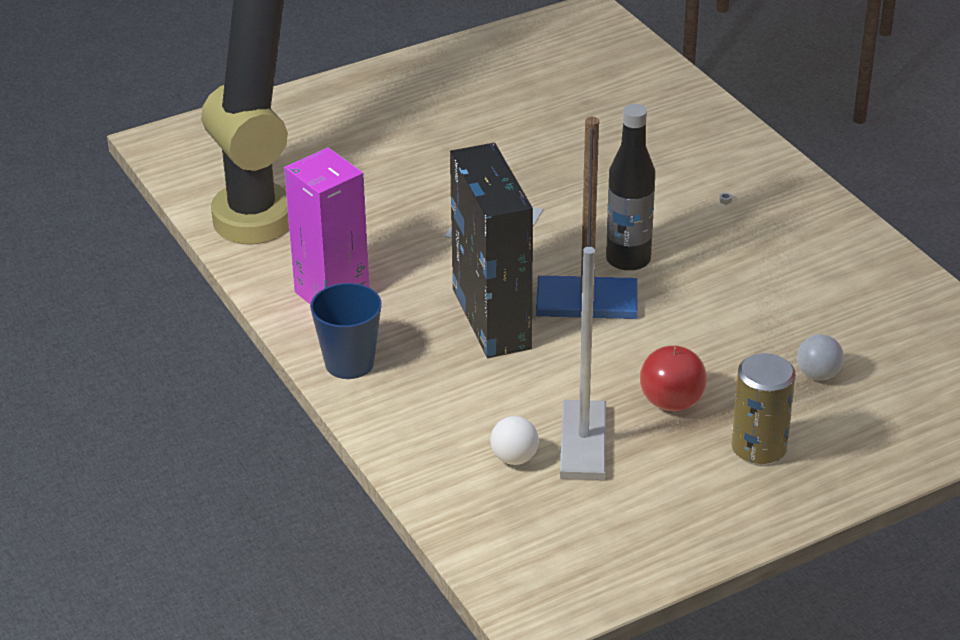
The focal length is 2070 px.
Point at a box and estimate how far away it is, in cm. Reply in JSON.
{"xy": [326, 223], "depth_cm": 256.2}
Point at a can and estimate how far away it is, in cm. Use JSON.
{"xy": [763, 408], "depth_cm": 237.0}
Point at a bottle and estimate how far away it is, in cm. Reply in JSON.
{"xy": [631, 196], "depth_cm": 265.1}
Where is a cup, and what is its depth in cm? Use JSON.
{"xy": [347, 328], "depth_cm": 249.1}
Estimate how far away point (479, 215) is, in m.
2.48
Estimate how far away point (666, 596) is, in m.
2.26
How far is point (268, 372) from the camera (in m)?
3.82
